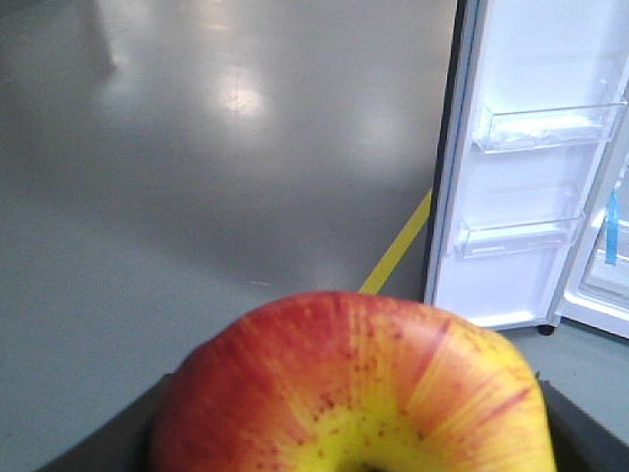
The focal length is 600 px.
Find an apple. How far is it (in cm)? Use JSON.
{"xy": [351, 436], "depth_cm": 8.9}
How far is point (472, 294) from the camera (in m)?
1.525
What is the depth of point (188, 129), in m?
2.505
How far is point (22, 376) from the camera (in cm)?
157.8
